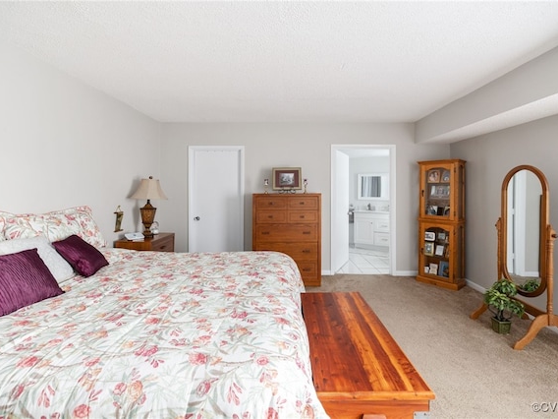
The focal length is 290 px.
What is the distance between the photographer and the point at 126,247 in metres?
3.35

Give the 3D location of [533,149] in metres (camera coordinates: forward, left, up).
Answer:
(3.04, -2.69, 0.64)

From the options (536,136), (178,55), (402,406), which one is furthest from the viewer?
(536,136)

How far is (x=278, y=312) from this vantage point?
4.55 ft

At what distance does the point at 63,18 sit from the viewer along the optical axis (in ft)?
6.06

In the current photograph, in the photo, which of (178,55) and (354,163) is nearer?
(178,55)

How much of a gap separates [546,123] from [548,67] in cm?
90

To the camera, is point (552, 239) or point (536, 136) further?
point (536, 136)

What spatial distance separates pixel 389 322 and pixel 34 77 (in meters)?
3.92

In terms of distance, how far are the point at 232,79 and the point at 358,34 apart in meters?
1.29

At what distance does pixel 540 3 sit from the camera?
1.68m

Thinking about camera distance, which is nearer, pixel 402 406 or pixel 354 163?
pixel 402 406

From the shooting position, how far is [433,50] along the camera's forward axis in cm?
224

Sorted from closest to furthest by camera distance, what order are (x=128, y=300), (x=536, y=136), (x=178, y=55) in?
(x=128, y=300) → (x=178, y=55) → (x=536, y=136)

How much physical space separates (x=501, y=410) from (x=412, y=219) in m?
3.15

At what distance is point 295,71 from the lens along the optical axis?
2.61m

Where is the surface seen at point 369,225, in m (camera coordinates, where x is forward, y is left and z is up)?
(6.91, -2.19, -0.39)

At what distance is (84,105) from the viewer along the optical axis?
9.54 ft

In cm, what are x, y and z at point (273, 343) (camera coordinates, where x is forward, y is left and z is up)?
(110, 2, -51)

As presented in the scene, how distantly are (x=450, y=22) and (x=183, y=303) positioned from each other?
2.38m

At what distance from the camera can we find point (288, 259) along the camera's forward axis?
2612 mm

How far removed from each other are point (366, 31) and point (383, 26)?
4.4 inches

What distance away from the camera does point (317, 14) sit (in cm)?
180
